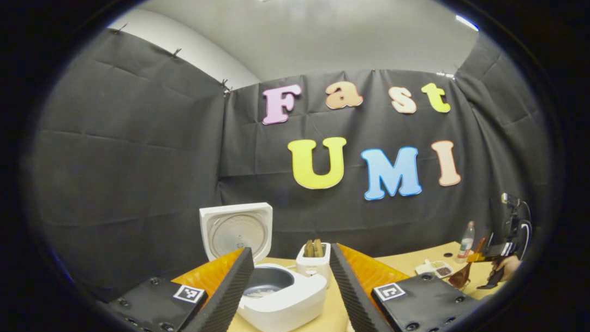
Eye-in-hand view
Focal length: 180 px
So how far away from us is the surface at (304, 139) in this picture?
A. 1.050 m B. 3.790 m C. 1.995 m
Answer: A
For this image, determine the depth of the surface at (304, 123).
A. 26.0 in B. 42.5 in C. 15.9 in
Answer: B
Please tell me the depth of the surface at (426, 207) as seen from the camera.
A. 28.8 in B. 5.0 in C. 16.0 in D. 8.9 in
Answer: A
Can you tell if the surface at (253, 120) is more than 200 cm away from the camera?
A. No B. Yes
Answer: A
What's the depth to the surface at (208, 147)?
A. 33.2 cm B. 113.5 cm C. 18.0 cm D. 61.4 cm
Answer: B
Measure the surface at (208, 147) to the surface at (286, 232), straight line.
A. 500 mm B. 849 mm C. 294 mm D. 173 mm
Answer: B
